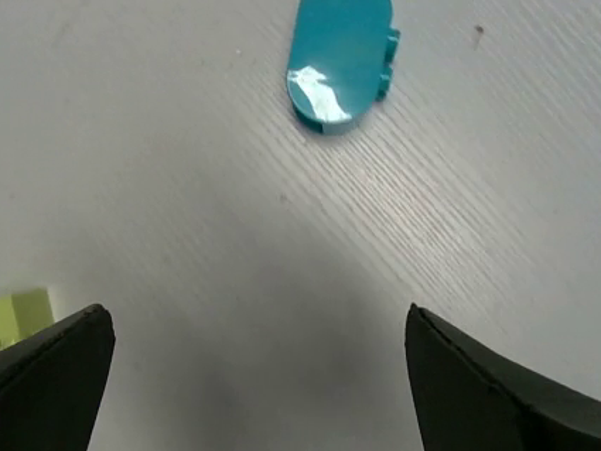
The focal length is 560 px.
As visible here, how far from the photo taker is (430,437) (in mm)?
125

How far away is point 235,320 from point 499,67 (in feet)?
0.551

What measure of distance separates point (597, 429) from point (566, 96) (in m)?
0.216

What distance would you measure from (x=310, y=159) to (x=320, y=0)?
0.223 ft

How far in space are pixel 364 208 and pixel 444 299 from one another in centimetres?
5.6

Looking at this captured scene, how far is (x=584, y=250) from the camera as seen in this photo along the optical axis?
25.3 cm

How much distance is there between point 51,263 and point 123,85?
94mm

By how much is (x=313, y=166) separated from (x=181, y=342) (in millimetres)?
106

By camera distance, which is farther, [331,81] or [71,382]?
[331,81]

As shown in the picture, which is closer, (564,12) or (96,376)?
(96,376)

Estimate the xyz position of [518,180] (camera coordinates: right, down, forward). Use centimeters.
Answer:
(9.9, -2.0, 25.5)

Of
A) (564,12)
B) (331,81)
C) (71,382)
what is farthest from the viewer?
(564,12)

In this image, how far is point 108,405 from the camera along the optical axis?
26.7 cm

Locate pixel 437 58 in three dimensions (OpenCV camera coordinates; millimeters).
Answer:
(62, -75, 257)

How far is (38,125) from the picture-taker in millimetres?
269

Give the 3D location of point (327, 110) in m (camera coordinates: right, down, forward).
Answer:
(0.011, -0.046, 0.229)

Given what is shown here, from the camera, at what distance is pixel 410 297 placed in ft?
0.846

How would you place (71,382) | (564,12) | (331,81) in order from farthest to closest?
1. (564,12)
2. (331,81)
3. (71,382)

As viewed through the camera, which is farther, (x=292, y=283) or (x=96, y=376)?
(x=292, y=283)

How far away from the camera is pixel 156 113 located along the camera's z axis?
26.5cm

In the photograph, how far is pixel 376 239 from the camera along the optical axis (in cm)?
25.9

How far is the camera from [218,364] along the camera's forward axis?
0.263 m

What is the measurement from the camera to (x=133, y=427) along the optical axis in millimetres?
266
